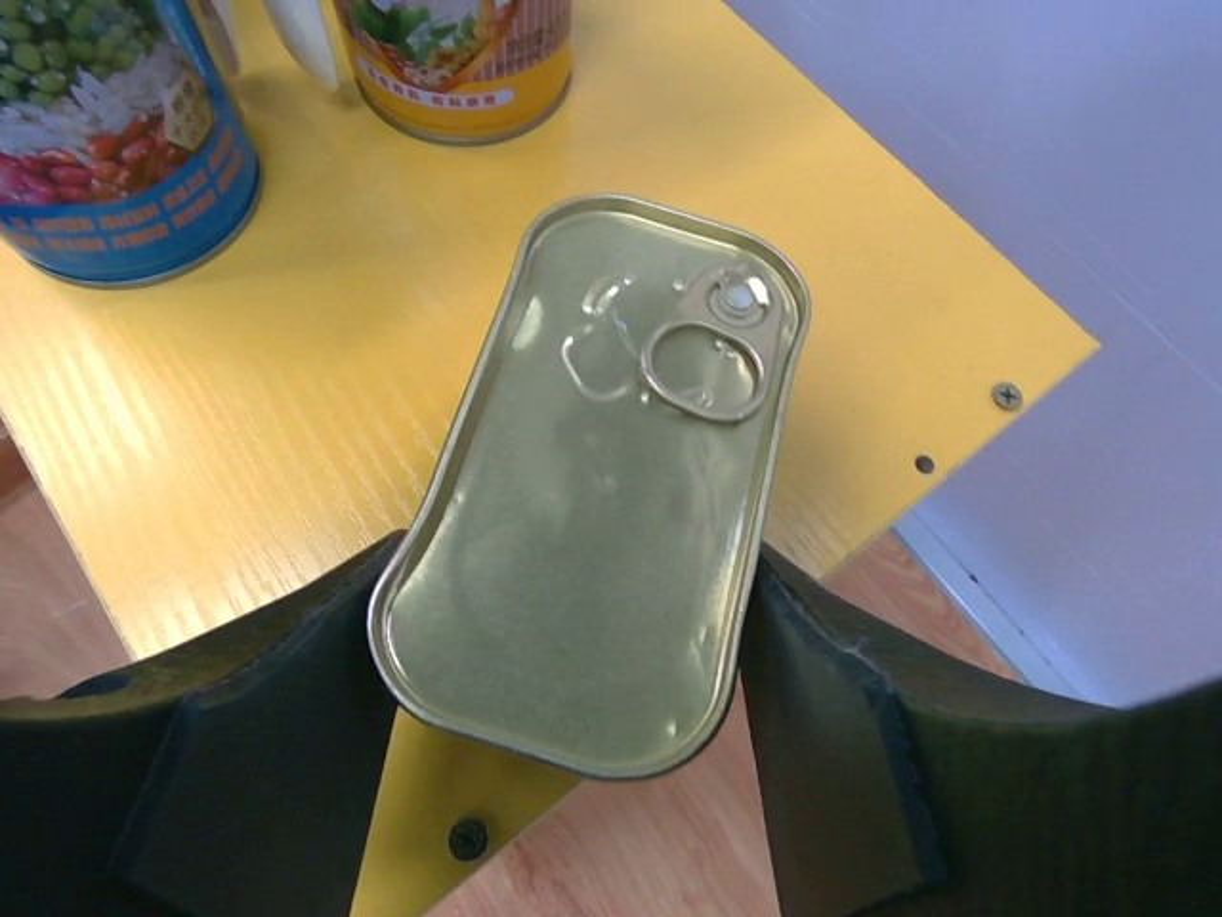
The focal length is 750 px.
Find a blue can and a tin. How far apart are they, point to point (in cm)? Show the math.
Blue can: pixel (128, 163), depth ≈ 15.3 cm
Tin: pixel (558, 606), depth ≈ 11.4 cm
Offset in the image plane ≈ 12.5 cm
Depth offset = 15.3 − 11.4 = 3.9 cm
Distance = √(offset in the image plane² + depth offset²) = √(12.5² + 3.9²) = 13.1 cm
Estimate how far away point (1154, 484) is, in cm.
39.2
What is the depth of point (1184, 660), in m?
0.438
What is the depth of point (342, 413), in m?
0.175
